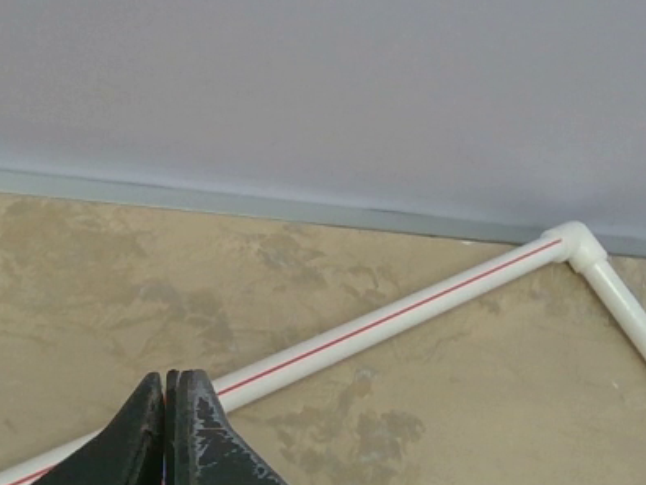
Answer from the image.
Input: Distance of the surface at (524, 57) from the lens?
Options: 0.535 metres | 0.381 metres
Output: 0.535 metres
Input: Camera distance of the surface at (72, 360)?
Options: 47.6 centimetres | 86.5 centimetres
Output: 47.6 centimetres
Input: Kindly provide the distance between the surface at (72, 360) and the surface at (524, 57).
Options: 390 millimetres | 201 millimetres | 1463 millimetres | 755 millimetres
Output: 390 millimetres
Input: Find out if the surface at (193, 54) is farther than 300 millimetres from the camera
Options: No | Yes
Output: Yes
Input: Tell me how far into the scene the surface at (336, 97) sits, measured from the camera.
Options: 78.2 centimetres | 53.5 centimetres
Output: 53.5 centimetres
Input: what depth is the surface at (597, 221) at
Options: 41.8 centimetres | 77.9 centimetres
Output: 77.9 centimetres
